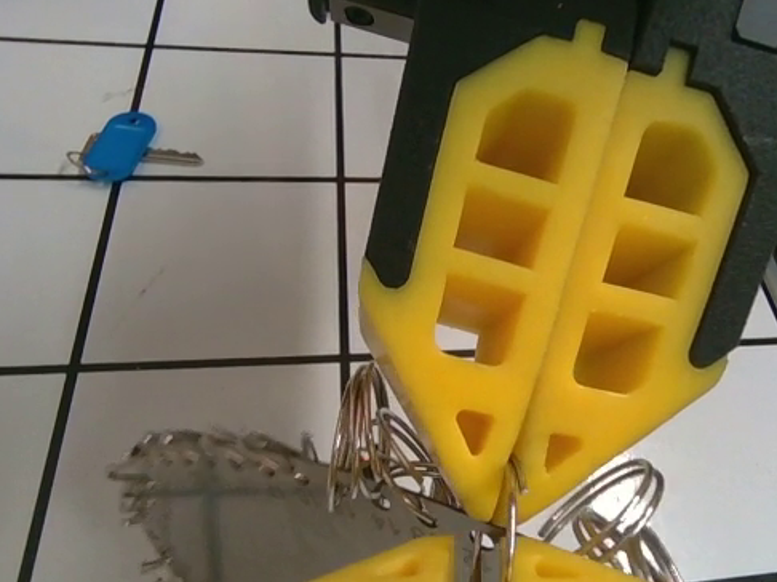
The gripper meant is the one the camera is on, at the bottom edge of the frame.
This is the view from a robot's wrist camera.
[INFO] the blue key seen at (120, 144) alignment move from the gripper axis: 16.5 cm left and 2.3 cm up
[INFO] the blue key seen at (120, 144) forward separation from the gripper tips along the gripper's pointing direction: 23.0 cm
